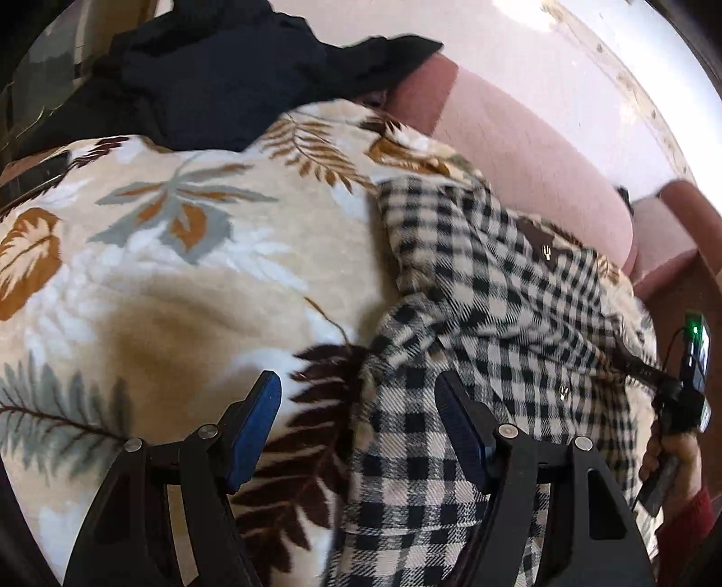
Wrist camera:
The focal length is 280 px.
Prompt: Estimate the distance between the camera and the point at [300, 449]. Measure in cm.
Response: 12.8

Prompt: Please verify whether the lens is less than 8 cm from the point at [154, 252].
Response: no

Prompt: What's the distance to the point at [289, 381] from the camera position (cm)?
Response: 14.6

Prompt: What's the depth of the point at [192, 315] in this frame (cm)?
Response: 13.4

